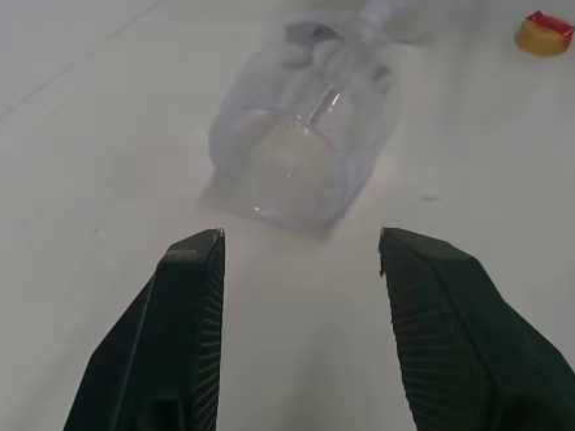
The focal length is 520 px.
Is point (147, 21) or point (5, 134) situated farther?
point (147, 21)

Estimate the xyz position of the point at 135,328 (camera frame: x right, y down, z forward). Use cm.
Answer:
(-2.1, 1.6, 6.9)

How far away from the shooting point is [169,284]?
7.4 cm

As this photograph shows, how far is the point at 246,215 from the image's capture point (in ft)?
0.712

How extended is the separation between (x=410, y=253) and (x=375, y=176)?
0.149 meters

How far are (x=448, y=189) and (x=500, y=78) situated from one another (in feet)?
0.309

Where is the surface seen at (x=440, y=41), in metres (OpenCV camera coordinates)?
(0.090, -0.103, 0.302)

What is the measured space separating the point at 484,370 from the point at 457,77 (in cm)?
24.7

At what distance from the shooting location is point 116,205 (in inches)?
8.68

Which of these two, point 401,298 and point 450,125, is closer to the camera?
point 401,298

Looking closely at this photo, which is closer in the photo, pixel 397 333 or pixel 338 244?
pixel 397 333

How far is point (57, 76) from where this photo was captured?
288 millimetres

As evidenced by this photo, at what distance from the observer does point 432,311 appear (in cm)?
7.6

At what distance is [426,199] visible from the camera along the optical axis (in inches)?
8.79

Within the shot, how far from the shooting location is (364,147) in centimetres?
23.9

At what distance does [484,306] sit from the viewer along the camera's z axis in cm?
7.0

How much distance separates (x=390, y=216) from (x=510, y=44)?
6.21 inches

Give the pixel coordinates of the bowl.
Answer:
(301, 133)
